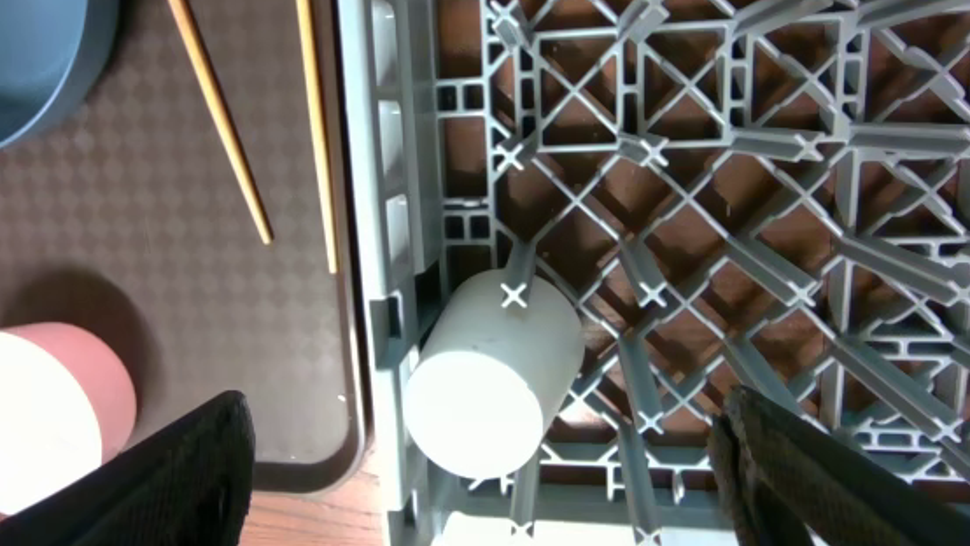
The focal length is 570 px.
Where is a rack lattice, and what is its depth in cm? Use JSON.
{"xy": [709, 181], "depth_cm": 29.0}
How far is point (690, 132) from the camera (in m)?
0.283
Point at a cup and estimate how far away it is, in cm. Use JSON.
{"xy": [489, 375], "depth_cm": 22.7}
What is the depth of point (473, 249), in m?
0.310
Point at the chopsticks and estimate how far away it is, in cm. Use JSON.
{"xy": [207, 93], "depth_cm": 31.9}
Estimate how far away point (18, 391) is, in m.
0.324
